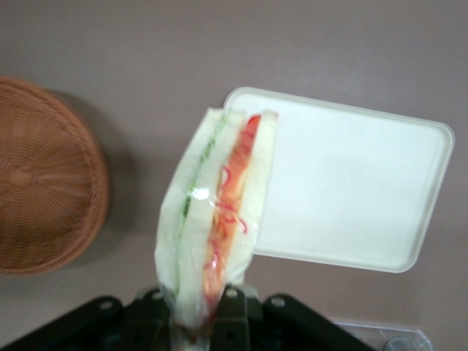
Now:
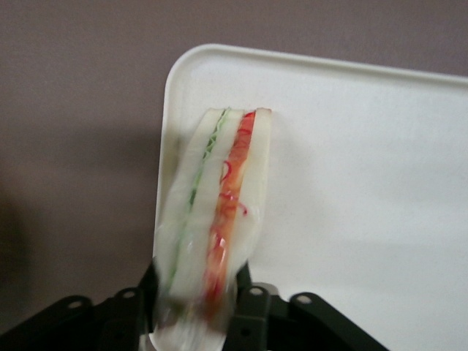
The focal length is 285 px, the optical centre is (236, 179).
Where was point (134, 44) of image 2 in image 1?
[210, 85]
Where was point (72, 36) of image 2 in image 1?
[180, 80]
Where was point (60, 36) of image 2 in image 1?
[173, 79]
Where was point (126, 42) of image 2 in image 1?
[206, 84]
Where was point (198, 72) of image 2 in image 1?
[240, 100]
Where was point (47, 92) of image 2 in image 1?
[163, 105]
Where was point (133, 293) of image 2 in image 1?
on the gripper
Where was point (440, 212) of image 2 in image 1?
[348, 169]
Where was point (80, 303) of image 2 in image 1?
on the gripper
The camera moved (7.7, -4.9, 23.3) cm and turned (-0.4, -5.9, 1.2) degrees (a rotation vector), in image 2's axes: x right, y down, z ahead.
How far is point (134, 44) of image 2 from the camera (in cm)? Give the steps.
Match in image 1: (210, 85)
Lens distortion: small
With the camera's turn undone = (210, 85) rotated by (0.4, 5.9, -1.2) degrees = (237, 83)
Shift in x = 237 - 134 = 103 px
Pixels from centre = 237 - 236 = 1 px
Depth = (focal length * move right - pixels from centre * move ahead) / shift = (285 * 7.7 - 1 * 23.3) / 103 = (2194.5 - 23.3) / 103 = 2171.2 / 103 = 21.1 cm
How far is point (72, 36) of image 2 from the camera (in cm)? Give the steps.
Match in image 1: (180, 80)
Lens distortion: small
With the camera's turn undone = (180, 80) rotated by (0.4, 5.9, -1.2) degrees = (208, 80)
Shift in x = 208 - 72 = 136 px
Pixels from centre = 208 - 236 = -28 px
Depth = (focal length * move right - pixels from centre * move ahead) / shift = (285 * 7.7 - (-28) * 23.3) / 136 = (2194.5 - (-652.4)) / 136 = 2846.9 / 136 = 20.9 cm
